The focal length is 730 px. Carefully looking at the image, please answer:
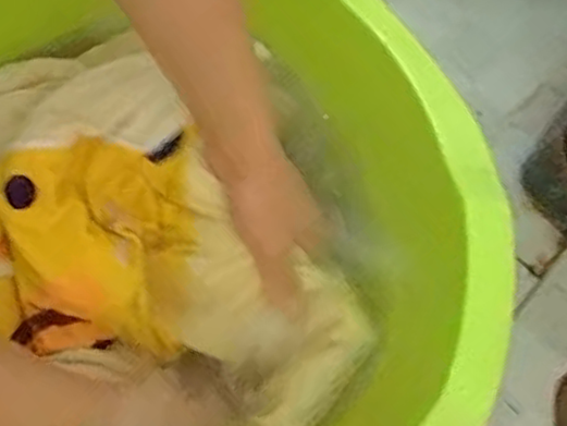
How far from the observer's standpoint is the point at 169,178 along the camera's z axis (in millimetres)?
480

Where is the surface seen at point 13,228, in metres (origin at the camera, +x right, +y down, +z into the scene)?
(-0.170, 0.009, 0.451)

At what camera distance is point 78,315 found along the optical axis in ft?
1.547

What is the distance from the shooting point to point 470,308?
44.6 cm

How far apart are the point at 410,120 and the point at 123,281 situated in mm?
214

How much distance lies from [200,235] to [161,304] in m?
0.053

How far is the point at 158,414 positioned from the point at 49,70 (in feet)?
0.821

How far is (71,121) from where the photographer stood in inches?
18.10

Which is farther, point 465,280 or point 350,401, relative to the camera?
point 350,401

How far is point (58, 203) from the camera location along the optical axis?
45.9 cm

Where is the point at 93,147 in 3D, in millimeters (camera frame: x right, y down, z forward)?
(-129, -44, 480)

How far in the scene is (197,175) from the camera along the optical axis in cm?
47.1

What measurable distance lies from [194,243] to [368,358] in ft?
0.448

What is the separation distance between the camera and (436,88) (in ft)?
1.521

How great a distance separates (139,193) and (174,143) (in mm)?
43

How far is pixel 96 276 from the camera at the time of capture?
0.467m

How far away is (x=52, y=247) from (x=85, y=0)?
0.241m

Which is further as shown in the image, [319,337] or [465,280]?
[319,337]

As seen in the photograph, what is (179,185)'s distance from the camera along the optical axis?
0.478 m

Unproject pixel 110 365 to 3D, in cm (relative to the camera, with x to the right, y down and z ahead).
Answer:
(-11.4, 9.8, 48.1)
